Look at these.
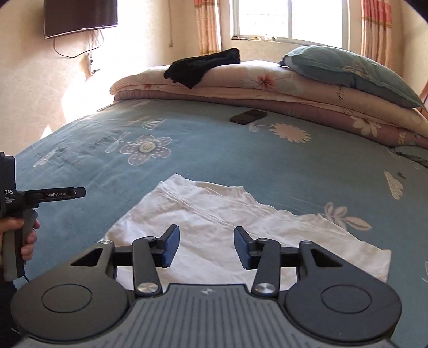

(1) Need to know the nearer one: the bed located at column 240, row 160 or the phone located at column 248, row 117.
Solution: bed
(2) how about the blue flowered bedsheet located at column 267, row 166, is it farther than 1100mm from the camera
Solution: No.
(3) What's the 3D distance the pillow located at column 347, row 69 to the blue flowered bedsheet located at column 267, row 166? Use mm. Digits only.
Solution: 553
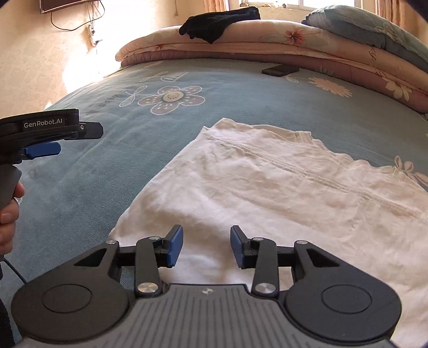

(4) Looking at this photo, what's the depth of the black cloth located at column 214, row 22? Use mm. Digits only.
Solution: 612
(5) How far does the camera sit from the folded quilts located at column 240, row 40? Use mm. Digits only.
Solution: 664
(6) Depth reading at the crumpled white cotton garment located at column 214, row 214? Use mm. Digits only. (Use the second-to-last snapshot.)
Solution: 357
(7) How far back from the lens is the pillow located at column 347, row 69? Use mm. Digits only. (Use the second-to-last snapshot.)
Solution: 525
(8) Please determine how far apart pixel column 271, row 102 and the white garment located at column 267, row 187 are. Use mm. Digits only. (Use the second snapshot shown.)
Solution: 254
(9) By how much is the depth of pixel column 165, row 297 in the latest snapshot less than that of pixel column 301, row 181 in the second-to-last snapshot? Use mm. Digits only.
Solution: 372
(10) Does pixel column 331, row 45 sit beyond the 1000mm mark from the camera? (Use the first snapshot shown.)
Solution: Yes.
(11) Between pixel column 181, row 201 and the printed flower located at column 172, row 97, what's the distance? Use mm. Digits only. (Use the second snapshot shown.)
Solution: 336
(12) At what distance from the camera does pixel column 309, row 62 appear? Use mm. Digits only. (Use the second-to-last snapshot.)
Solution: 553
